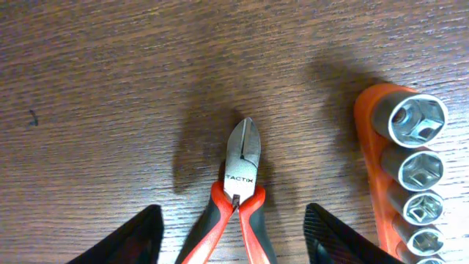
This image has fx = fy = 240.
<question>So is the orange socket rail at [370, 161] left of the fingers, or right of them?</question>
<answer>Right.</answer>
